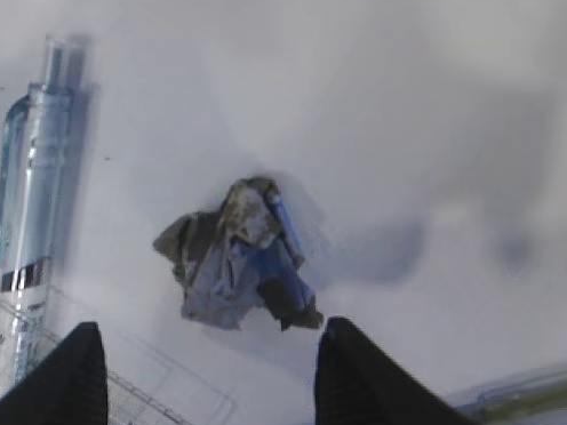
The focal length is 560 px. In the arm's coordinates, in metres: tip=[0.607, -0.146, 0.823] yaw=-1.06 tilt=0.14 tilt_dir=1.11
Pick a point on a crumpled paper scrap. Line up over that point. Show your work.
Crumpled paper scrap: at (238, 255)
Spot straight below the gripper: (209, 314)
Gap right in the picture ≈ 0.007 m
Gap up in the picture ≈ 0.012 m
Picture right, in the arm's axes = (cos(yaw), sin(yaw)) = (cos(-1.06), sin(-1.06)) = (0.489, -0.872)
Picture up, in the arm's axes = (-sin(yaw), cos(yaw)) = (0.872, 0.489)
Move = gap right × picture right + gap up × picture up = 0.007 × (0.489, -0.872) + 0.012 × (0.872, 0.489) = (0.014, 0.000) m
New position = tip + move = (0.607, -0.146) + (0.014, 0.000) = (0.621, -0.146) m
Distance to move = √(0.014² + 0.000²) = 0.014 m
Lined up before the move (within 0.02 m)? 0.014 < 0.02, so yes
